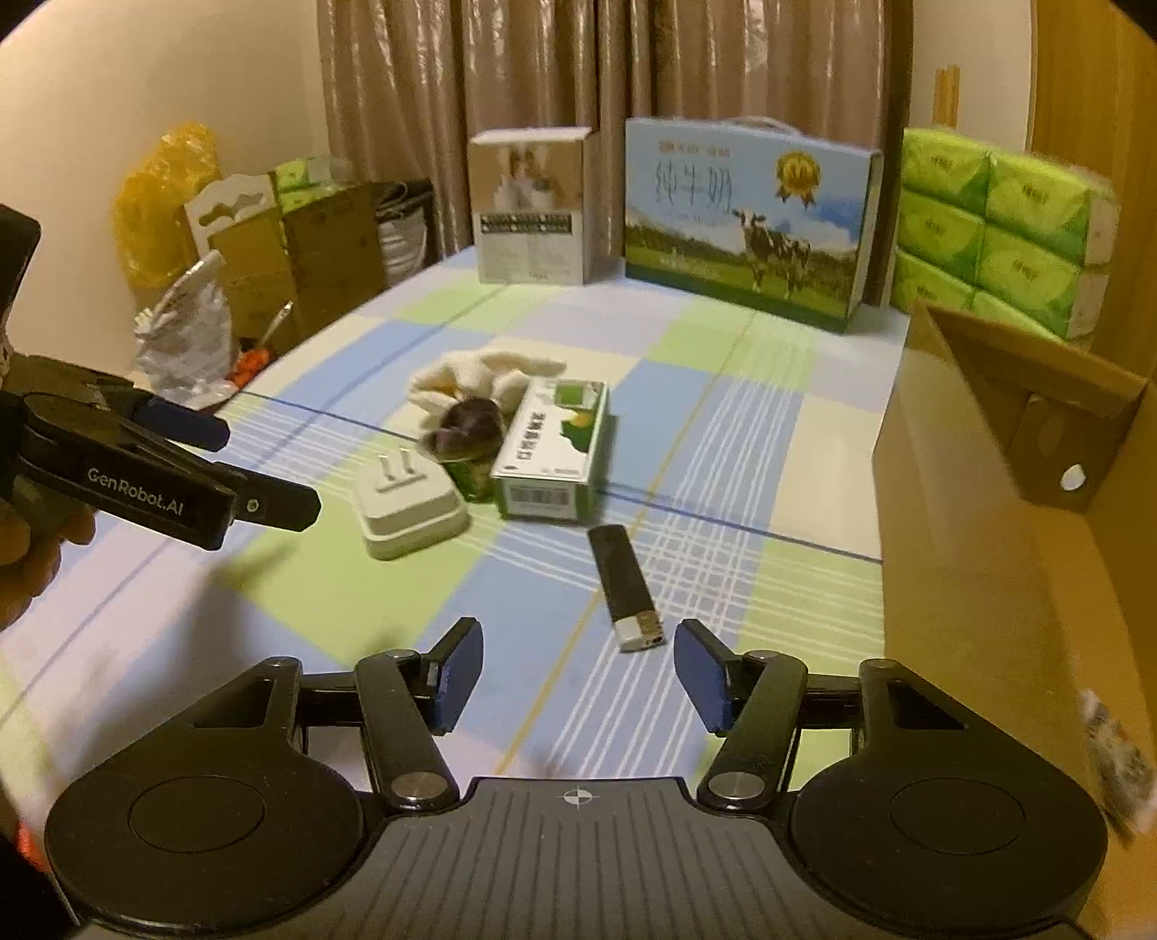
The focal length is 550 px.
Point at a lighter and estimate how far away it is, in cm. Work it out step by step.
Pixel: (626, 586)
Edges: (603, 593), (646, 581)
Apparent span = √((646 − 603)² + (593 − 581)²) = 45 px
Real span ≈ 2.2 cm
Distance = focal length × real span / apparent span = 550 × 2.2 / 45 = 26.9 cm
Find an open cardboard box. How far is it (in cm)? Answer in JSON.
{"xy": [1013, 507], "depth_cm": 12.8}
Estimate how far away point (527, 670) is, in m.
0.243
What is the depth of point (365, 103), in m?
1.387
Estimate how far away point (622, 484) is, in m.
0.341
